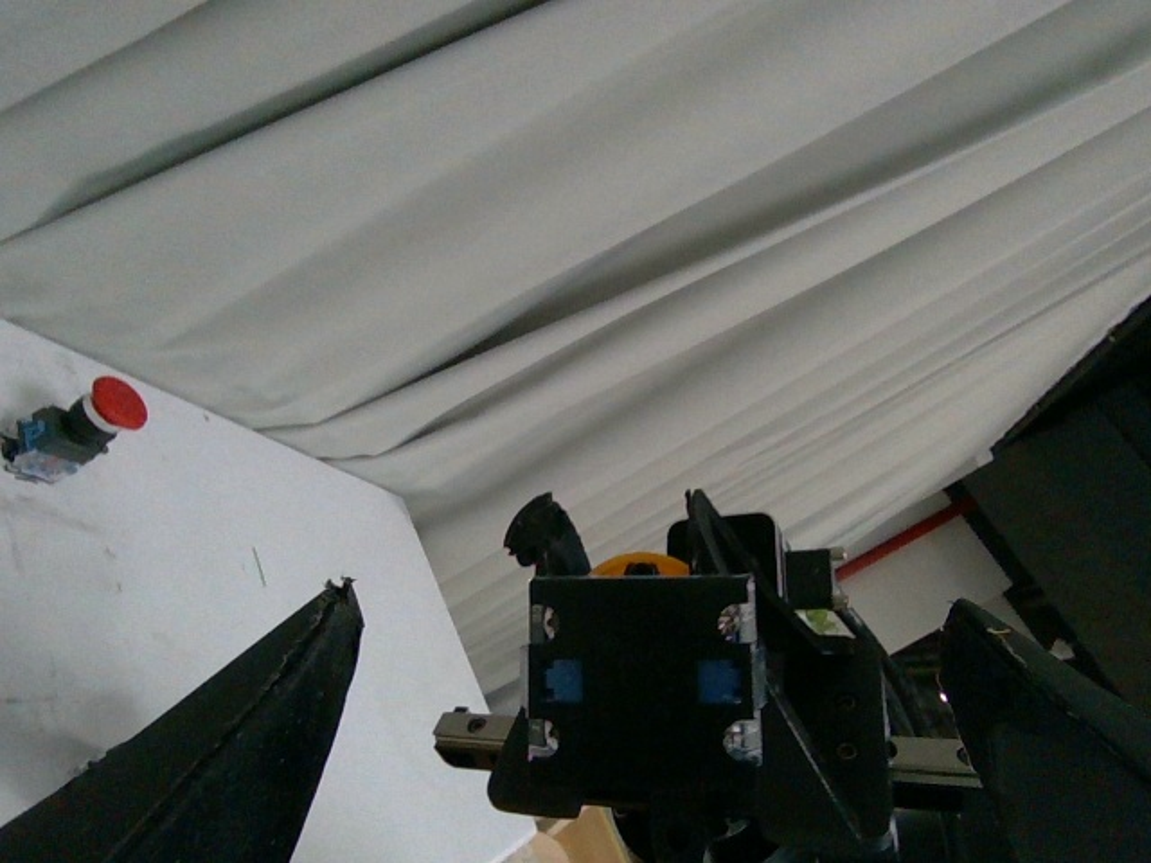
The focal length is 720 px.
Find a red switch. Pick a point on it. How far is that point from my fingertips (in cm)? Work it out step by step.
Where the fingertips would meet: pixel (640, 592), depth ~ 10.2 cm
Red switch: pixel (72, 423), depth ~ 43.1 cm
Forward = object depth - fingertip depth = 43.1 - 10.2 = 32.9 cm
Right of the fingertips ~ -31.5 cm
Down from the fingertips ~ -3.2 cm
Straight-line distance = sqrt(forward**2 + right**2 + down**2) = sqrt(32.9**2 + (-31.5)**2 + (-3.2)**2) = 45.7 cm
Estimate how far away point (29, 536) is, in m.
0.421
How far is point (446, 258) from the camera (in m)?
0.588
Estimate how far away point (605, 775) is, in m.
0.136
